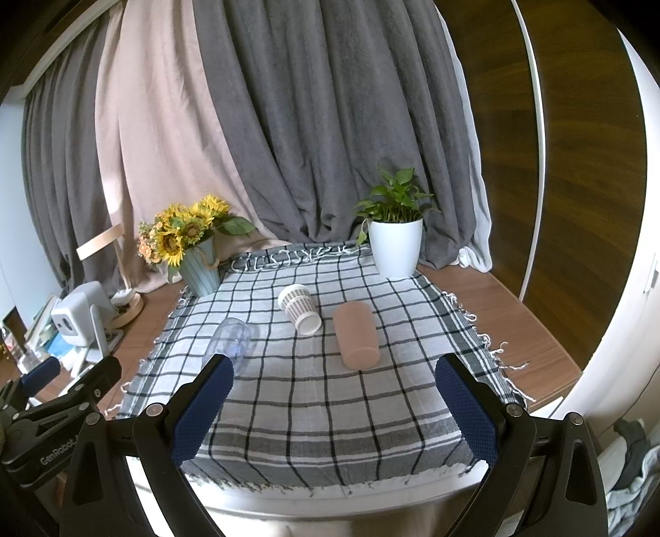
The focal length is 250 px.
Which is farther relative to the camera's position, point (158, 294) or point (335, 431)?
point (158, 294)

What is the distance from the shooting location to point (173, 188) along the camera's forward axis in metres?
0.64

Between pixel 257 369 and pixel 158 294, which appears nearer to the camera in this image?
pixel 257 369

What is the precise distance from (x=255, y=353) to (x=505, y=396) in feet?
1.48

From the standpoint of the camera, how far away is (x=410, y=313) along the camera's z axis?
0.52m

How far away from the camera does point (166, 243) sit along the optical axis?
530mm

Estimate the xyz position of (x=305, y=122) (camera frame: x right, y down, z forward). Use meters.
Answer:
(-0.077, -0.449, 0.607)

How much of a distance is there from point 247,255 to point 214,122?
45.7cm

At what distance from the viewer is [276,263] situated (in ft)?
2.59

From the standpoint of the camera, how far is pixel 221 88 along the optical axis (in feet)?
1.69

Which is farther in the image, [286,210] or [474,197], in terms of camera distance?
[286,210]

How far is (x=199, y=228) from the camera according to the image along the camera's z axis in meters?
0.55

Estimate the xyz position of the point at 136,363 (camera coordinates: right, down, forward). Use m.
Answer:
(-0.471, 0.191, 0.452)

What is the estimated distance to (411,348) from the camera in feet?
1.42

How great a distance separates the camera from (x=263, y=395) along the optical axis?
37.7cm

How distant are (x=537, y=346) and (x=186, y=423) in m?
0.55

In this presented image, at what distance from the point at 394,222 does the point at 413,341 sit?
27.6cm
